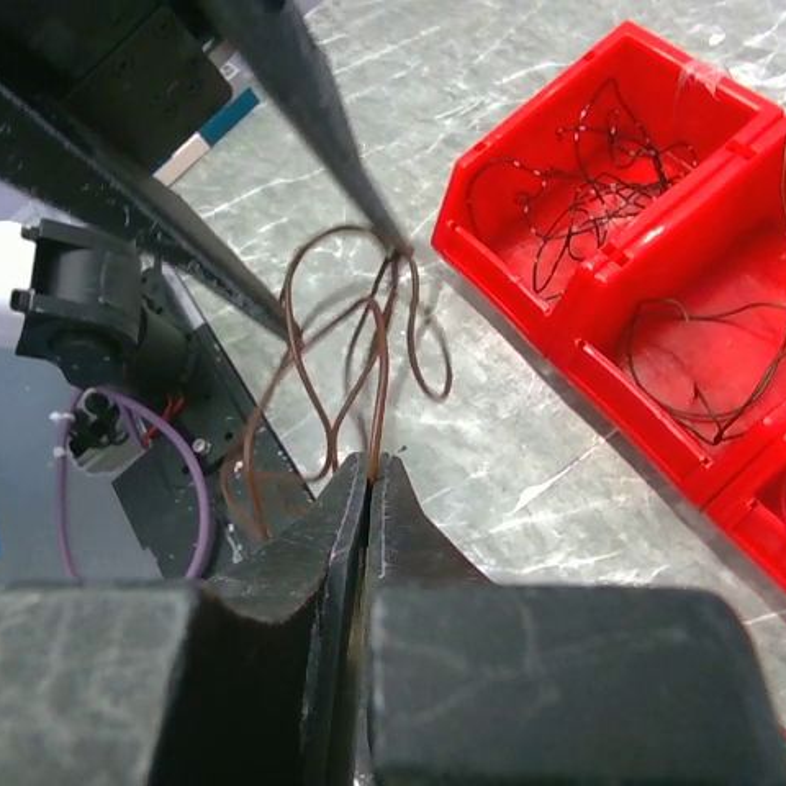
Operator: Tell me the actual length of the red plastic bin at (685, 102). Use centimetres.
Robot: It comes to about 18.2 cm.
